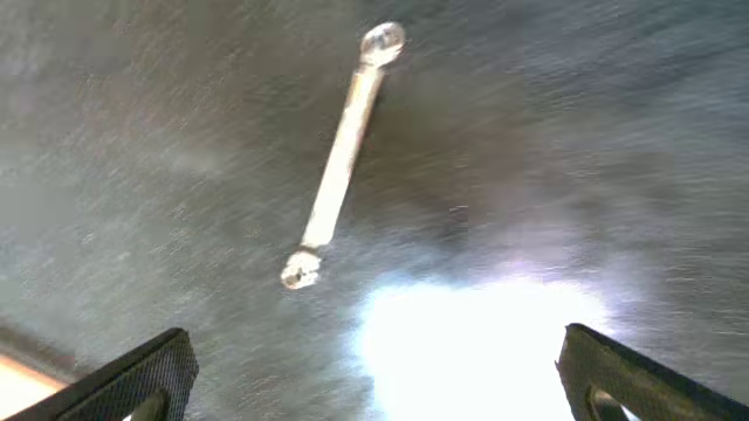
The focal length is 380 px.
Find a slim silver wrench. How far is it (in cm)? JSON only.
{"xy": [337, 164], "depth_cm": 27.9}
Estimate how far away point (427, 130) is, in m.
0.268
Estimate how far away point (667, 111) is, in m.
0.235
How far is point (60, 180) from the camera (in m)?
0.335
